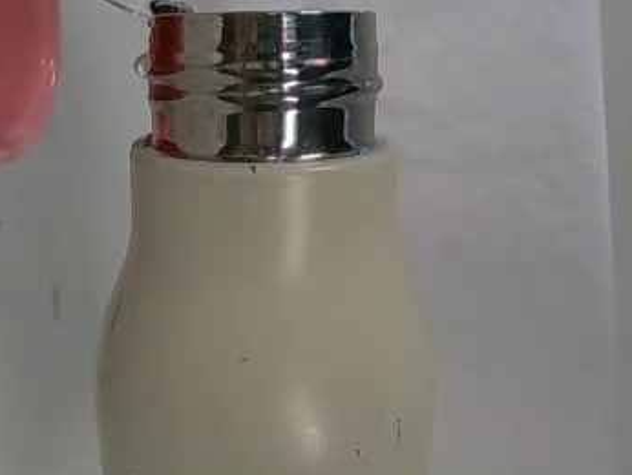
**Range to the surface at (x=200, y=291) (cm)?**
That's 12.3 centimetres.

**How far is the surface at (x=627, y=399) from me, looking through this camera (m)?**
I'd say 0.744 metres.

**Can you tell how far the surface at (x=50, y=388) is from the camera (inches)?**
Around 12.6 inches.

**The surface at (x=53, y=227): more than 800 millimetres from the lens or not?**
No

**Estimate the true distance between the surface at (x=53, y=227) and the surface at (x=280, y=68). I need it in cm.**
Just about 24.4 centimetres.

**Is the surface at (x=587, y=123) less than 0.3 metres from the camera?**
No

